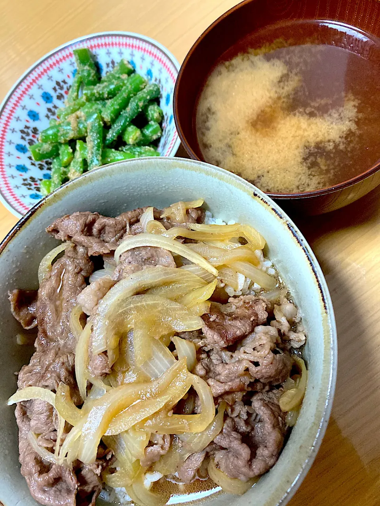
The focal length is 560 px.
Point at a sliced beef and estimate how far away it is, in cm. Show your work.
Pixel: (61, 298)
Edge pixels: (45, 347), (76, 247)
Size in pixels = √((76 − 45)² + (347 − 247)²) = 105 px
True size ≈ 4.8 cm
Distance = focal length × true size ÷ size in pixels = 560 × 4.8 ÷ 105 = 25.6 cm
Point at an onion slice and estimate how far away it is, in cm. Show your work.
Pixel: (125, 294)
Edge pixels: (92, 338), (175, 267)
Size in pixels = √((175 − 92)² + (338 − 267)²) = 109 px
True size ≈ 4.6 cm
Distance = focal length × true size ÷ size in pixels = 560 × 4.6 ÷ 109 = 23.6 cm
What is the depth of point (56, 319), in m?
0.252
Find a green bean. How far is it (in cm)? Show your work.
Pixel: (132, 110)
Edge pixels: (105, 143), (155, 84)
Size in pixels = √((155 − 105)² + (143 − 84)²) = 77 px
True size ≈ 4.6 cm
Distance = focal length × true size ÷ size in pixels = 560 × 4.6 ÷ 77 = 33.5 cm
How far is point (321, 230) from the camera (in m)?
0.294
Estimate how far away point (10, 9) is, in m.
0.384
